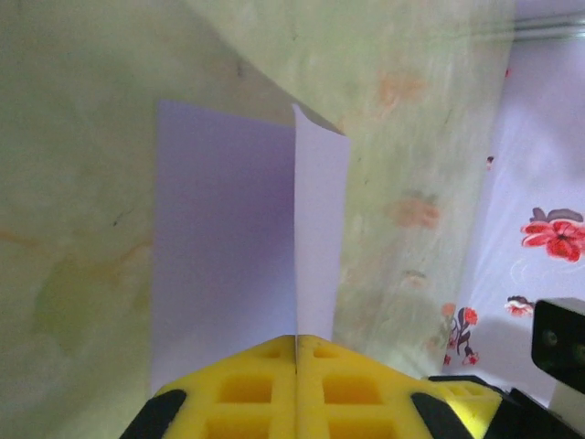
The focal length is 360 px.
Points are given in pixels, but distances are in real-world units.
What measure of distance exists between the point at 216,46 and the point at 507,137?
72.1cm

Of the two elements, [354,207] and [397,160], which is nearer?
[354,207]

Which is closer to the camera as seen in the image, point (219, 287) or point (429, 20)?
point (219, 287)

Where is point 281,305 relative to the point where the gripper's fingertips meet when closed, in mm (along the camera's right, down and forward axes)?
(-5, 4, 45)

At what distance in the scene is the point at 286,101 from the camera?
12.1cm

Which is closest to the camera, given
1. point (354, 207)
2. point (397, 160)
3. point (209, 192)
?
point (209, 192)

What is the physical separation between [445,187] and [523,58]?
1.608ft

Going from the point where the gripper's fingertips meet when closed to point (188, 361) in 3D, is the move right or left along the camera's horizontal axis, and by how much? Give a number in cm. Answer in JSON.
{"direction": "left", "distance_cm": 3.1}

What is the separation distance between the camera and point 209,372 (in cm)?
7.0

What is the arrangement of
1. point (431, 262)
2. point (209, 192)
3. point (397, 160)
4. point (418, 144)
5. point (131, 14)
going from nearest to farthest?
point (131, 14) → point (209, 192) → point (397, 160) → point (418, 144) → point (431, 262)

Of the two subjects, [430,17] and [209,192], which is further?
[430,17]

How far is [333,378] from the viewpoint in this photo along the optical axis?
70 millimetres

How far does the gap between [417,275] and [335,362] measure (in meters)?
0.277

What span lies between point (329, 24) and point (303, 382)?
12.5 cm

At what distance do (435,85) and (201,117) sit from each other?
233 millimetres

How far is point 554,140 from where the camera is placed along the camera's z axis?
625 mm

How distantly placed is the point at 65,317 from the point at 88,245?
0.050 ft

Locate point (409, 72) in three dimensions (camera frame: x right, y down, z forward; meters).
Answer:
(0.071, -0.089, 0.217)

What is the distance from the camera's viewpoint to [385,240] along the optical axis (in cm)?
23.4

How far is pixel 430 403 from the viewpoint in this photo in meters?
0.060

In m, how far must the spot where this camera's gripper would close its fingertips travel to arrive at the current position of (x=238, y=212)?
0.040

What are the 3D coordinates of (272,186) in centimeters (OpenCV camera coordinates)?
(-0.7, -1.1, 12.3)

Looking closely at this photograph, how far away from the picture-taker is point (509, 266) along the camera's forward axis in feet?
2.097

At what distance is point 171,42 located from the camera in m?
0.082

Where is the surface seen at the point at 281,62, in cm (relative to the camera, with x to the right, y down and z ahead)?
(-0.4, -5.0, 11.5)

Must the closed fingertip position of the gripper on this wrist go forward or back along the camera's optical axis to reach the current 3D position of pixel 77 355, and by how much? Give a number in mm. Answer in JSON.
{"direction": "back", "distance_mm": 19}

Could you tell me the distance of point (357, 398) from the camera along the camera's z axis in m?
0.071
